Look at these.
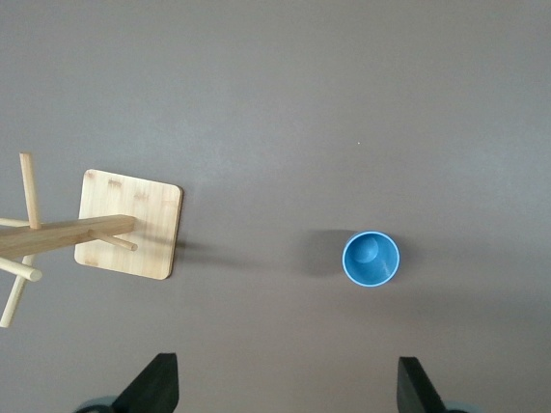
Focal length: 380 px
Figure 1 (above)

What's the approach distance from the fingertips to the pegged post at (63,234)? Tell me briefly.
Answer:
27.1 centimetres from the fingertips.
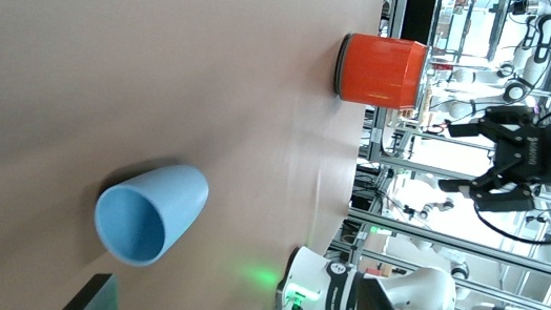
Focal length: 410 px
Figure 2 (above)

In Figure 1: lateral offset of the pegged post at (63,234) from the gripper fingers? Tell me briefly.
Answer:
27.9 centimetres left, approximately.
